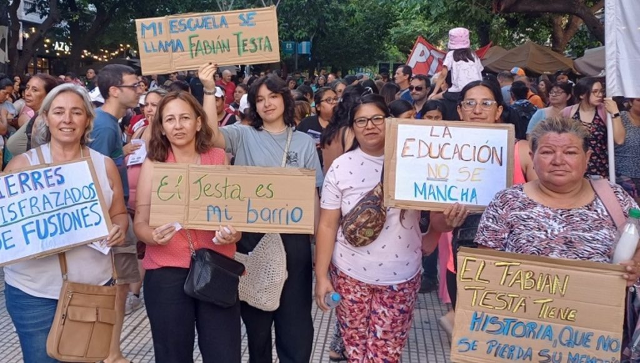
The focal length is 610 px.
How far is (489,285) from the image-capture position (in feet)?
8.23

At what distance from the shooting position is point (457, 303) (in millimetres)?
2539

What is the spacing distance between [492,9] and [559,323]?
12.4 m

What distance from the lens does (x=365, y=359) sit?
327cm

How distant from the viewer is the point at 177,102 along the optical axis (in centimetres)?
316

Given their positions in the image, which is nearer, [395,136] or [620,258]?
[620,258]

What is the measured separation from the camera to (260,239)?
3354 millimetres

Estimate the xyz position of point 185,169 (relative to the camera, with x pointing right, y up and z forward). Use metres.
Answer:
(-0.66, 0.06, 3.00)

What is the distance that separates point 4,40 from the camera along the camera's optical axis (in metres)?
15.4

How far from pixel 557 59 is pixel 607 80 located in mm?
15141

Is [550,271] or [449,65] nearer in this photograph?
[550,271]

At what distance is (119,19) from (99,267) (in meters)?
22.3

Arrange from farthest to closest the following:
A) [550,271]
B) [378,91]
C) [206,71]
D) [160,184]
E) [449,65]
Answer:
[378,91], [449,65], [206,71], [160,184], [550,271]

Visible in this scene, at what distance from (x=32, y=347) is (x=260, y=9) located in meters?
2.26

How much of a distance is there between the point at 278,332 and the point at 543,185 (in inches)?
67.3

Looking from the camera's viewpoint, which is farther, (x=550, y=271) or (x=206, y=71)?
(x=206, y=71)

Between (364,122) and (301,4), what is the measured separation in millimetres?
24132

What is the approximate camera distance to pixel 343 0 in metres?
30.3

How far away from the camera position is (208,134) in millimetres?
3242

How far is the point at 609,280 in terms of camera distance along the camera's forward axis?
2383 millimetres

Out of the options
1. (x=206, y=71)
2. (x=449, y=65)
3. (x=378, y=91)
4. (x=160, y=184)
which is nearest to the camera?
(x=160, y=184)

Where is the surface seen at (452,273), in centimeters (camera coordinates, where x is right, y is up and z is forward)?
(83, -57, 379)

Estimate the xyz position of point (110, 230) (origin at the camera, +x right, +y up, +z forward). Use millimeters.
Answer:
(-1018, -235, 2939)
